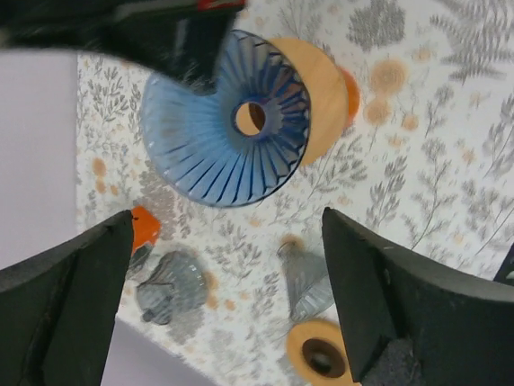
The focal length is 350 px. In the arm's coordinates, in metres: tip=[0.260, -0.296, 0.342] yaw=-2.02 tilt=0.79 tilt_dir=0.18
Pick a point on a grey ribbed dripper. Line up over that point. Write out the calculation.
Grey ribbed dripper: at (175, 289)
Spot straight below the gripper: (275, 187)
Error right in the image ≈ -0.251 m
Error up in the image ≈ -0.258 m
Image right, in the arm's axes = (cos(yaw), sin(yaw)) = (cos(-2.02), sin(-2.02)) = (-0.434, -0.901)
Image up, in the arm's axes = (-sin(yaw), cos(yaw)) = (0.901, -0.434)
Move = error right × image right + error up × image up = -0.251 × (-0.434, -0.901) + (-0.258) × (0.901, -0.434) = (-0.124, 0.338) m
Goal = tip + move = (0.260, -0.296) + (-0.124, 0.338) = (0.136, 0.042) m
Length of the move = √((-0.124)² + 0.338²) = 0.360 m
Lined up already (within 0.02 m)? 0.360 ≥ 0.02, so no
